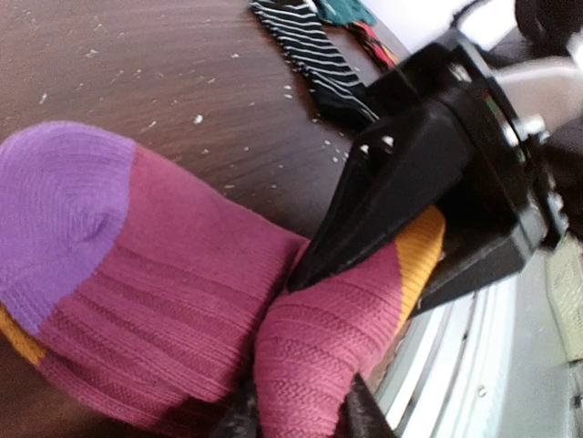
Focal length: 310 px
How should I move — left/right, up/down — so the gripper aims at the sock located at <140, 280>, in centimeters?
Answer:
4.5 left, 4.1 up
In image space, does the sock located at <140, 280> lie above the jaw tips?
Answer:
yes
